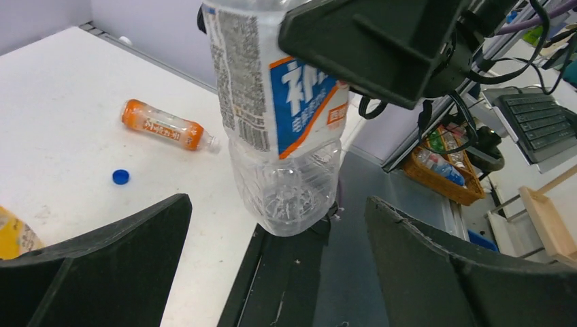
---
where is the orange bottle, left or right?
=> Left
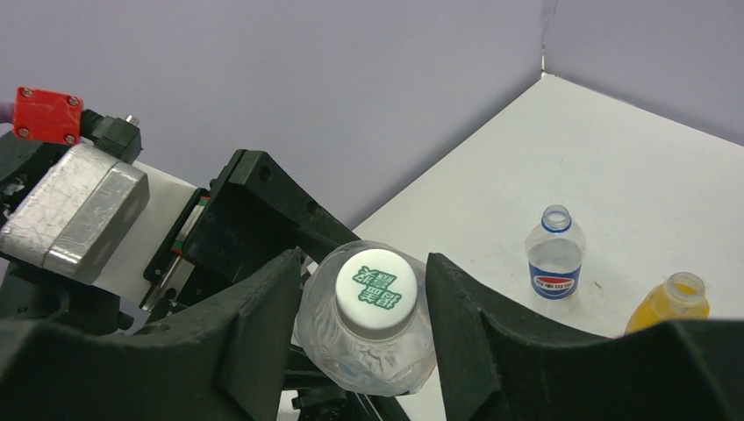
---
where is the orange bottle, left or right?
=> Right
